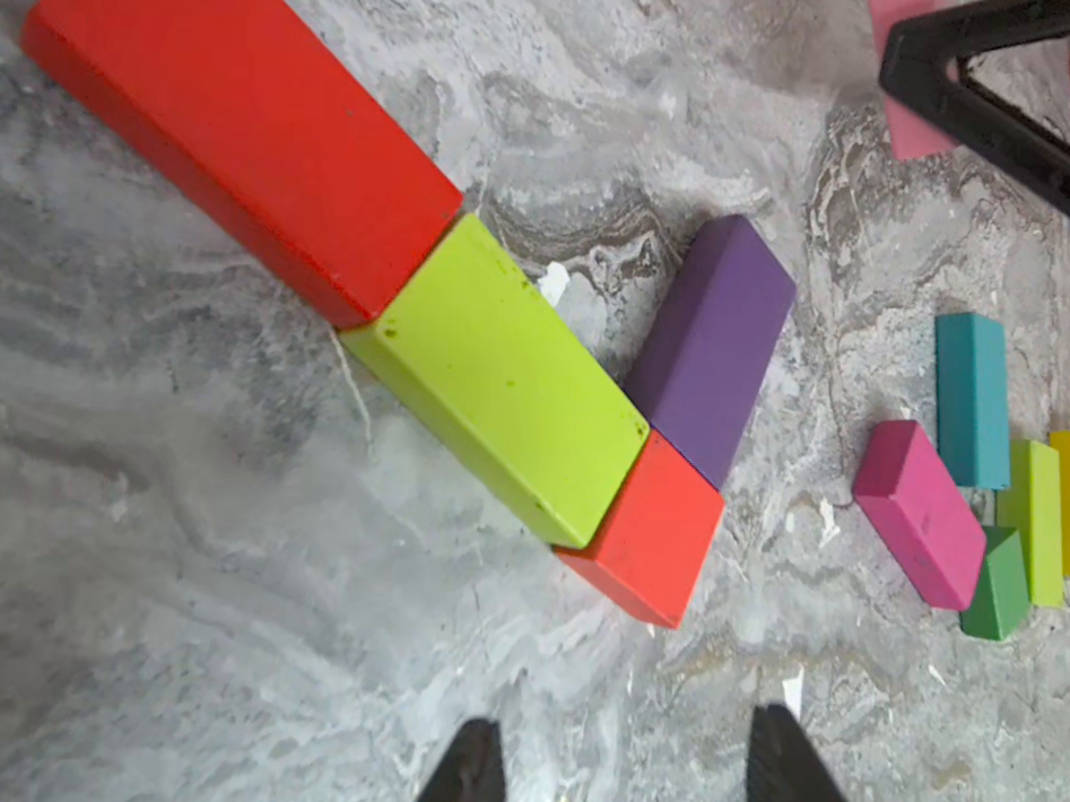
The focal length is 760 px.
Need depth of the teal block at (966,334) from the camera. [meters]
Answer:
about 0.278 meters
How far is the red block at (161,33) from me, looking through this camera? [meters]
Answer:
about 0.109 meters
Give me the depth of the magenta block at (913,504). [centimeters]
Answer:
about 23.4 centimeters
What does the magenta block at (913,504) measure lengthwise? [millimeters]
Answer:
about 64 millimeters
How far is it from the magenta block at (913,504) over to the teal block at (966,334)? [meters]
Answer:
about 0.074 meters
